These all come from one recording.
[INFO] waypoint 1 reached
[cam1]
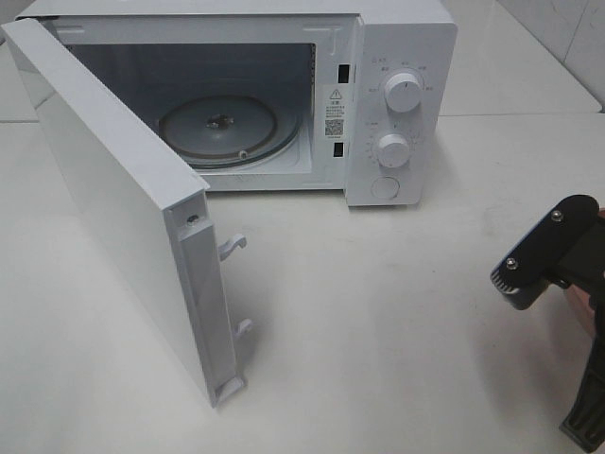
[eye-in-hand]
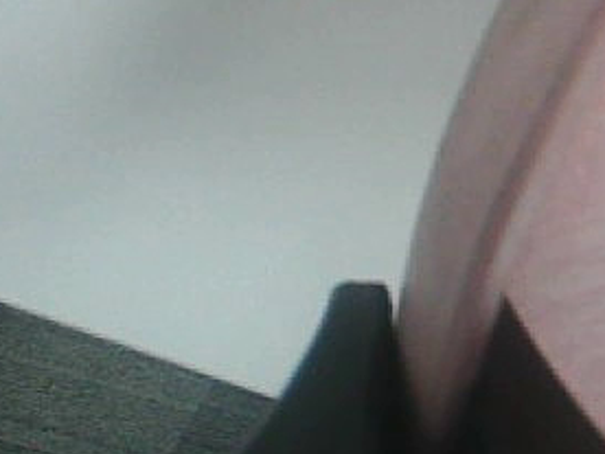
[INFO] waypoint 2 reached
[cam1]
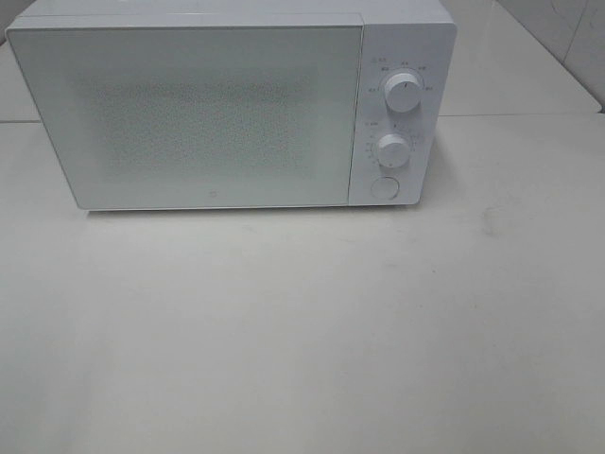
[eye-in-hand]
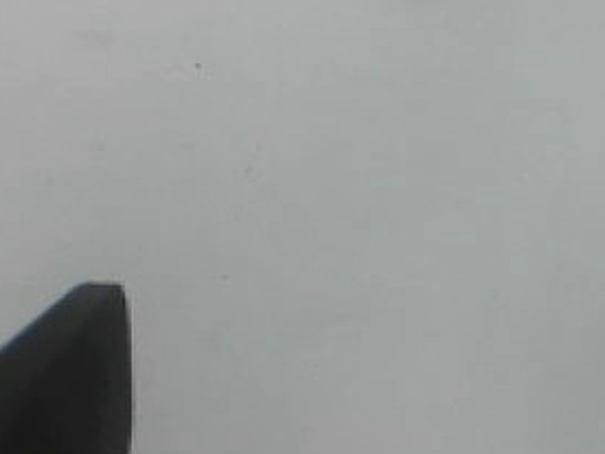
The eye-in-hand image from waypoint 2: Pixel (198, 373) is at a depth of 394 mm.
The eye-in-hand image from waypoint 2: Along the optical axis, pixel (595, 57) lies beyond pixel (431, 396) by 80 mm.
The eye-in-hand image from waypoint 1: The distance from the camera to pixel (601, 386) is 123 mm.
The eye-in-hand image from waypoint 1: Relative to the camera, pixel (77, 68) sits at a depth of 204 mm.
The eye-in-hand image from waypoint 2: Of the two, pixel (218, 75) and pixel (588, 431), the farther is pixel (218, 75).
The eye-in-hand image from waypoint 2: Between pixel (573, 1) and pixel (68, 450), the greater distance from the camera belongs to pixel (573, 1).
